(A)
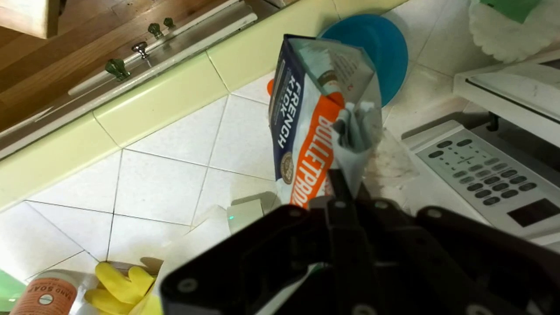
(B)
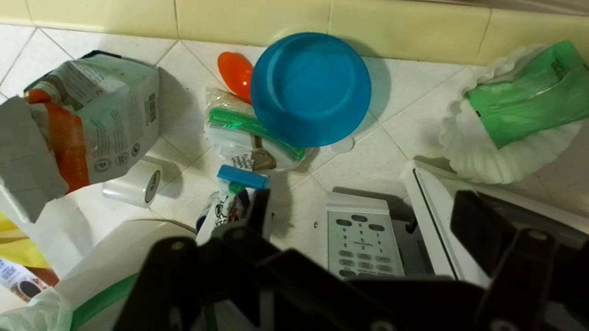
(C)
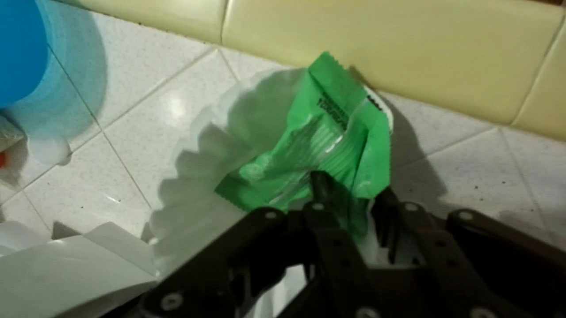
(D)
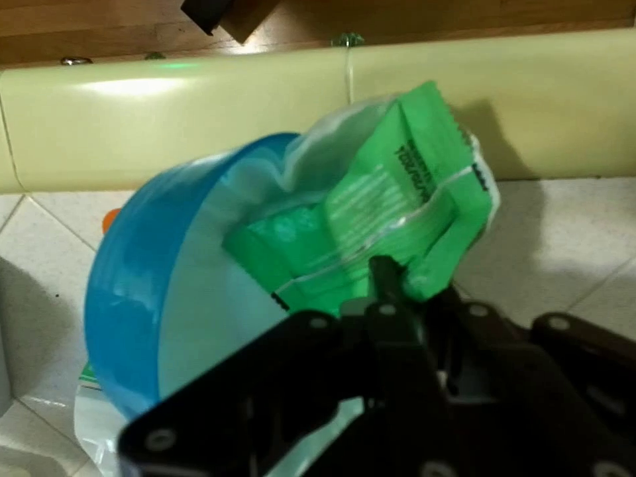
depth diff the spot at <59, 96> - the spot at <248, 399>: 0.117 meters
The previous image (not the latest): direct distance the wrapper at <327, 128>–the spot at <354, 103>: 0.017 meters
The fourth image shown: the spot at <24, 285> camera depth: 0.247 meters
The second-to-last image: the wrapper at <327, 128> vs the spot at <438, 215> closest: The wrapper at <327, 128>
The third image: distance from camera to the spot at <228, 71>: 0.189 meters
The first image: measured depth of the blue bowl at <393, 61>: 0.380 meters
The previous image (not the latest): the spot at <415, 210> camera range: 0.125 meters
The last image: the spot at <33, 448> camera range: 0.280 meters
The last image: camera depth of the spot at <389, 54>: 0.190 meters
